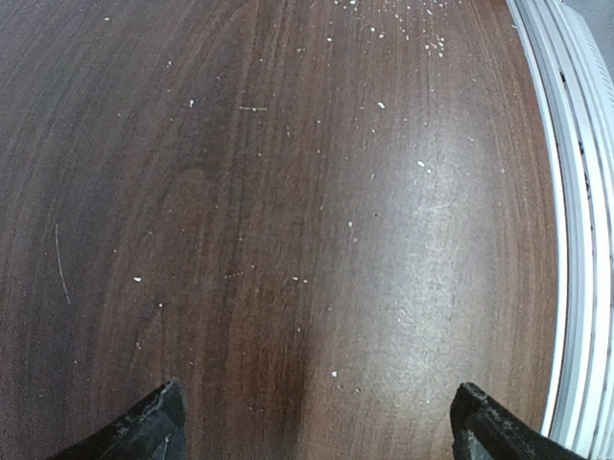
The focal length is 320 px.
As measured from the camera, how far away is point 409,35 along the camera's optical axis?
0.23 metres

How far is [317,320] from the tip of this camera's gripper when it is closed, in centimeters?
8.3

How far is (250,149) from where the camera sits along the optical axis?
19.4 cm

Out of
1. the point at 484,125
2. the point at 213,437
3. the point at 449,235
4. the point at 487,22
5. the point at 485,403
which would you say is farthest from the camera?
the point at 487,22

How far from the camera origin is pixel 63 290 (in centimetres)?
16.3

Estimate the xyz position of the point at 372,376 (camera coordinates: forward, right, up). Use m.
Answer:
(0.172, 0.033, -0.078)

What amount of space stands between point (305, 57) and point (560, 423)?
0.34 meters

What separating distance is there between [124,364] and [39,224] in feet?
0.38

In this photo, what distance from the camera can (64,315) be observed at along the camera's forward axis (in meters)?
0.16

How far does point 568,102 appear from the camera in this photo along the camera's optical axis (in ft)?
0.79

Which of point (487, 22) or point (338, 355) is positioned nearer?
point (338, 355)

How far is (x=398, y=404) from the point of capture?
0.17m

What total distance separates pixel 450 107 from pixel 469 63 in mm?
64

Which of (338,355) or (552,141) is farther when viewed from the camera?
(552,141)

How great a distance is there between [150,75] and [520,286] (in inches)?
12.18

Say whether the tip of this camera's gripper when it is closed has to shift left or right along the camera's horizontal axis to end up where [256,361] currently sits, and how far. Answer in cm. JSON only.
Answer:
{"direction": "left", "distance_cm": 3.3}

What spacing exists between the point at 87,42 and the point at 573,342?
0.48m

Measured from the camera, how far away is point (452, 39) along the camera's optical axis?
23.7 centimetres

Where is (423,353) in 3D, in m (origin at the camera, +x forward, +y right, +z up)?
(0.177, 0.064, -0.067)

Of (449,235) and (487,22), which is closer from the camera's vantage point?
(449,235)

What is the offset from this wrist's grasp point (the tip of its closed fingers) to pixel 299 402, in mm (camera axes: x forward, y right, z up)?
(72, -10, -38)

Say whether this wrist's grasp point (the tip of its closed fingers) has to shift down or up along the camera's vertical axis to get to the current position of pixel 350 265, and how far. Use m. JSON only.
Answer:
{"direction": "up", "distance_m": 0.038}

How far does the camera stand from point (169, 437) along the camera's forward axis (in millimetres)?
81

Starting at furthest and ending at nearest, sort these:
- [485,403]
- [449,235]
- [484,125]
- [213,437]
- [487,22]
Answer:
[487,22] > [484,125] > [449,235] > [213,437] > [485,403]

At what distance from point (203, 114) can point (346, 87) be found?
0.10 meters

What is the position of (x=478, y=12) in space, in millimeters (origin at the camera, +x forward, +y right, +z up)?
(256, 174, 241)

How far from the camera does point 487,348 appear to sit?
0.18m
